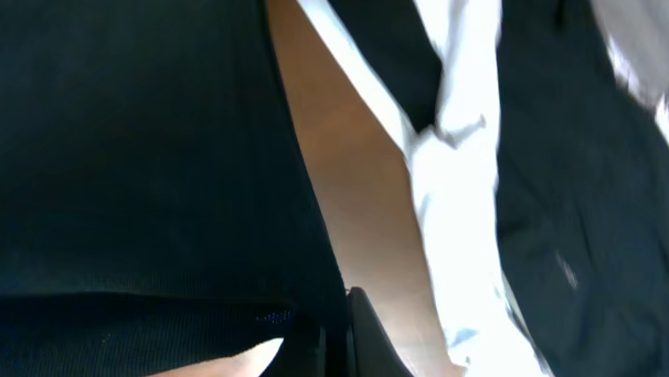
Question: What depth would a depth sensor at the camera report for point column 619, row 345? In inches, please. Round it. Spell it out.
Answer: fourteen inches

Question: is point column 251, row 360 more distant from the lens than point column 467, row 66
Answer: yes

Question: camera to point column 423, row 212 distance pls
In inches, please. Round it. Spell it out.
Answer: thirteen inches

Question: How far do you reckon point column 619, row 345 is from point column 467, row 66? In inches, please. Round it. Spell it out.
Answer: twelve inches

